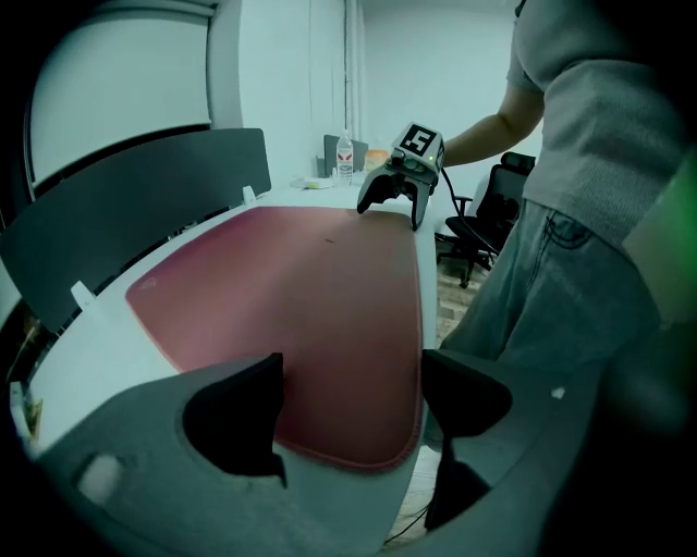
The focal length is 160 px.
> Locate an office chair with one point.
<479, 217>
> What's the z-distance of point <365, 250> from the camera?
Roughly 21.9 cm.
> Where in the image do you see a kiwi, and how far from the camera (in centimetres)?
I can't see the kiwi here.
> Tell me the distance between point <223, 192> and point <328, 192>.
Roughly 34.9 cm.
